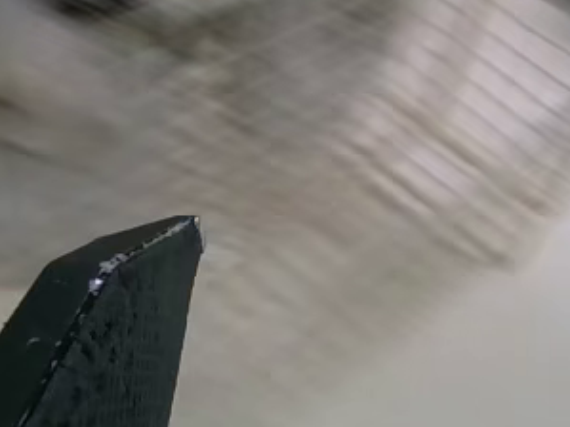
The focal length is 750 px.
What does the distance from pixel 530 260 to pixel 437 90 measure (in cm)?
10.9

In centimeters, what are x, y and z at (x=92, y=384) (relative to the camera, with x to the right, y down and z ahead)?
(-1.7, 1.5, 7.1)

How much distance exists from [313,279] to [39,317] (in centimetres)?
21.9

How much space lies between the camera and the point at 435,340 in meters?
0.277

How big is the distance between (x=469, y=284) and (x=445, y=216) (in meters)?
0.036

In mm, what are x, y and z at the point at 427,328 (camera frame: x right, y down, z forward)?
(54, 43, 280)

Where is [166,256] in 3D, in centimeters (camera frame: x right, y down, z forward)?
(-1.3, 0.5, 9.0)

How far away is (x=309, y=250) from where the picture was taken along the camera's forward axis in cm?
29.7

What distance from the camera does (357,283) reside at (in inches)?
11.39

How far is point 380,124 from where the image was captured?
1.158 feet

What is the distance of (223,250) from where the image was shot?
11.42 inches

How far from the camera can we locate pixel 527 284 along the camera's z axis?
0.301 metres

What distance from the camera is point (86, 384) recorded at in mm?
70

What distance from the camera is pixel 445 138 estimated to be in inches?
13.93

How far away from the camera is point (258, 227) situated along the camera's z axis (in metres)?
0.300
